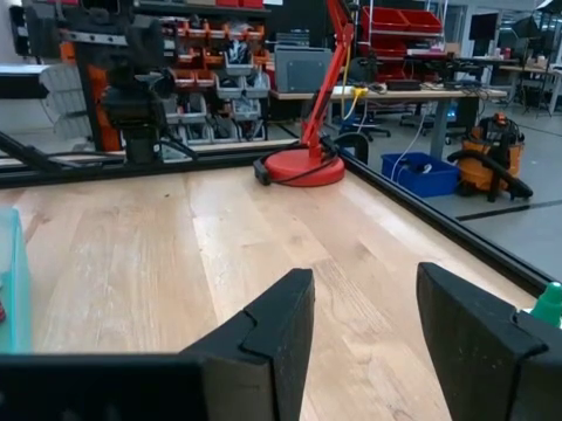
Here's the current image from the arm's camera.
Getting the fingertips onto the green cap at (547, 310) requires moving 10.1 centimetres to the right, 6.0 centimetres down and 6.8 centimetres forward.
